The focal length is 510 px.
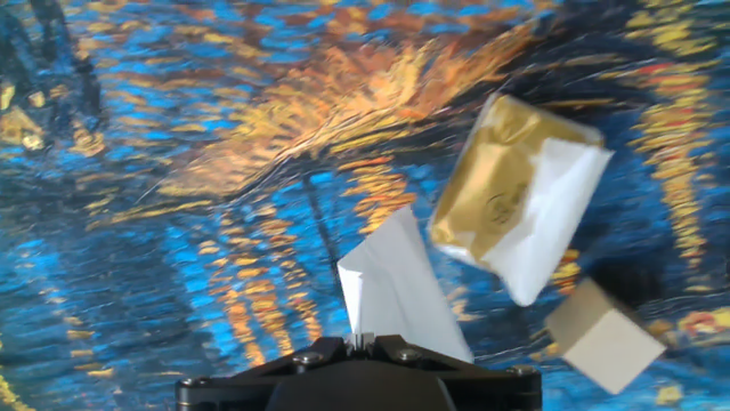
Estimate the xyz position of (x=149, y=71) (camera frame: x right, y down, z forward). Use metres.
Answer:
(-0.181, -0.107, 0.429)

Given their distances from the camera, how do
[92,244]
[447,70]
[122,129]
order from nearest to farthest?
[447,70], [122,129], [92,244]

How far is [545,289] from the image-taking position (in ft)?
1.504

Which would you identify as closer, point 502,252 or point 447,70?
point 502,252

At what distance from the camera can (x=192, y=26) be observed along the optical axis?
1.365 feet

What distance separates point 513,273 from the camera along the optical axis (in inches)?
14.93

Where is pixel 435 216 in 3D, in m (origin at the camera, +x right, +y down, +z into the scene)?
(0.053, 0.013, 0.412)

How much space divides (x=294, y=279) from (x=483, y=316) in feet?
0.577

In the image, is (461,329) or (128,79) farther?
(461,329)

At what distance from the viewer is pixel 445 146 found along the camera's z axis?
42.8 centimetres

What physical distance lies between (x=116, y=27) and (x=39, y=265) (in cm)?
24.3

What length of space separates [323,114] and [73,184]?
0.782ft

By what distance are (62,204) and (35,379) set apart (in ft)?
0.666

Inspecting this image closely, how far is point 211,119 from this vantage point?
1.436 feet

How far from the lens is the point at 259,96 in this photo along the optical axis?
1.405ft

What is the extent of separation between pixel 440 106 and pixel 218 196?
209 mm

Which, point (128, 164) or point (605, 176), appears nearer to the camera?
point (605, 176)

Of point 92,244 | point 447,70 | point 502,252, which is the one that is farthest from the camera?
point 92,244

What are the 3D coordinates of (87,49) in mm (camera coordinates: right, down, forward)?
(-233, -125, 428)

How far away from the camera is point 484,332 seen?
47.6 centimetres

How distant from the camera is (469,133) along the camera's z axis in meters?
0.423

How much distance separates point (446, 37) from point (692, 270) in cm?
28.8

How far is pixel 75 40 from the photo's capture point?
42.6 centimetres
